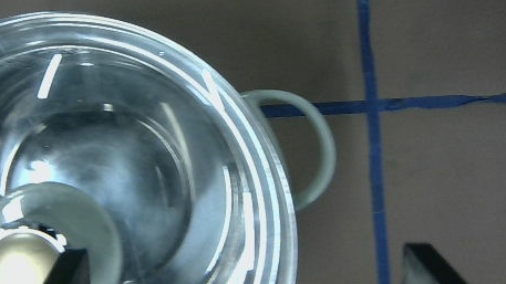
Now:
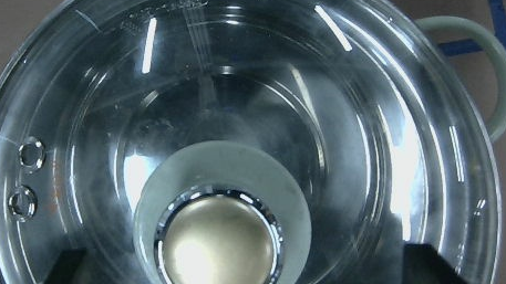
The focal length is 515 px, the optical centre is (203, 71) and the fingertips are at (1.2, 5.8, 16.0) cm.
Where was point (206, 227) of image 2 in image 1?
[17, 255]
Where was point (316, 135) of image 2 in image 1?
[183, 176]
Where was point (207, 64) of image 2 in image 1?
[97, 100]
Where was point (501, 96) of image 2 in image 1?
[318, 165]
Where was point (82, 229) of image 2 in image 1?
out of view
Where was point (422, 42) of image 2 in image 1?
[248, 115]
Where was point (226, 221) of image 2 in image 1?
[33, 252]
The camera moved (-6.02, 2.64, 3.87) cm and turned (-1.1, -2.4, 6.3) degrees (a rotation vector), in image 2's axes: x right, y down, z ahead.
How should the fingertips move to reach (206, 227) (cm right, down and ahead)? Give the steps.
Same point in image 1: (17, 255)
Lens distortion: small
Corrected for the turn = (17, 255) rotated by (1.1, 2.4, -6.3) degrees = (62, 259)
Parallax in x = 62 - 206 = -144 px
Pixels from centre = 62 - 203 = -141 px
Depth = (focal length * move right - pixels from centre * move ahead) / parallax = (515 * (-6.02) - (-141) * 3.87) / (-144) = (-3100.3 - (-545.67)) / (-144) = -2554.63 / (-144) = 17.7 cm
Right of the camera = (x - centre x) * depth / focal length = (206 - 203) * 17.7 / 515 = 0.1 cm
Down from the camera = (y - centre y) * depth / focal length = (227 - 71) * 17.7 / 515 = 5.4 cm
From the fingertips = (right, down, depth) - fingertips = (0.1, 5.4, 17.7) - (1.2, 5.8, 16.0) = (-1.1, -0.4, 1.7) cm
Is that point where the fingertips would close? no
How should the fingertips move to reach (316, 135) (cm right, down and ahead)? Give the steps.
Same point in image 1: (183, 176)
Lens distortion: small
Corrected for the turn = (183, 176) rotated by (1.1, 2.4, -6.3) degrees = (216, 166)
Parallax in x = 216 - 316 = -100 px
Pixels from centre = 216 - 203 = 13 px
Depth = (focal length * move right - pixels from centre * move ahead) / parallax = (515 * (-6.02) - 13 * 3.87) / (-100) = (-3100.3 - 50.31) / (-100) = -3150.61 / (-100) = 31.5 cm
Right of the camera = (x - centre x) * depth / focal length = (316 - 203) * 31.5 / 515 = 6.9 cm
Down from the camera = (y - centre y) * depth / focal length = (135 - 71) * 31.5 / 515 = 3.9 cm
From the fingertips = (right, down, depth) - fingertips = (6.9, 3.9, 31.5) - (1.2, 5.8, 16.0) = (5.7, -1.9, 15.5) cm
Is that point where the fingertips would close? no
